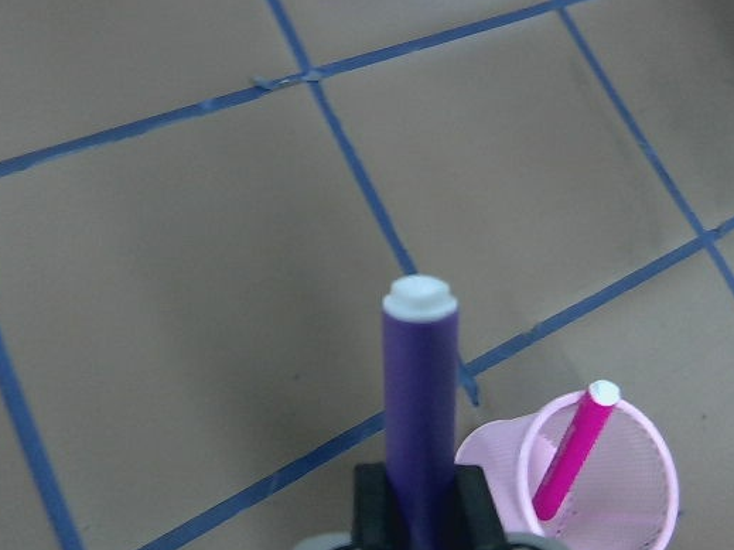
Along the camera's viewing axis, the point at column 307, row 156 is 18 inches out.
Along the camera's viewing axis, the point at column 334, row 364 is 16 inches out.
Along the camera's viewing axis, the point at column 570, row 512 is 15 inches out.
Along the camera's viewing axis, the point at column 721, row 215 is 21 inches out.
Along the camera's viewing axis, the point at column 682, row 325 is 19 inches out.
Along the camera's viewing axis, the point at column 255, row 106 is 18 inches out.
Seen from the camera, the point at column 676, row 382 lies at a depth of 19 inches.
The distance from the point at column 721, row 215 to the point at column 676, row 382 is 6 inches.
